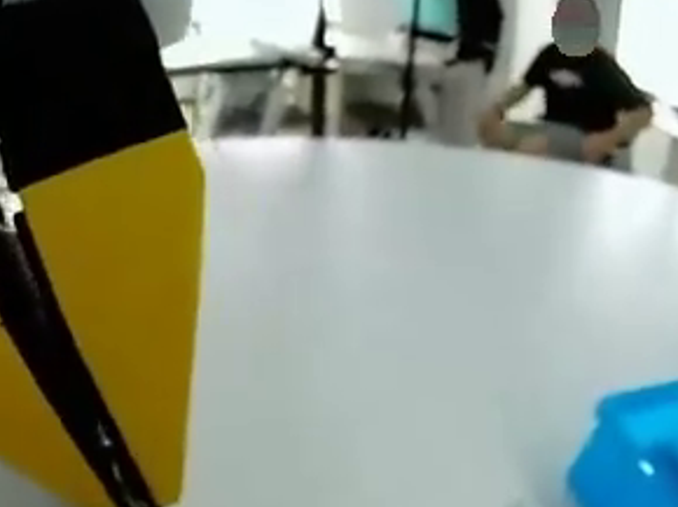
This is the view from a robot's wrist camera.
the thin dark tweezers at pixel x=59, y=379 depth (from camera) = 0.057 m
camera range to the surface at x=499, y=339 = 0.350 m
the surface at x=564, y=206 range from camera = 0.638 m
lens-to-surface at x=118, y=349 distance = 0.057 m
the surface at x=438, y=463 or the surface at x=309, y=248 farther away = the surface at x=309, y=248
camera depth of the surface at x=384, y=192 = 0.568 m
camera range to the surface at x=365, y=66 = 2.044 m
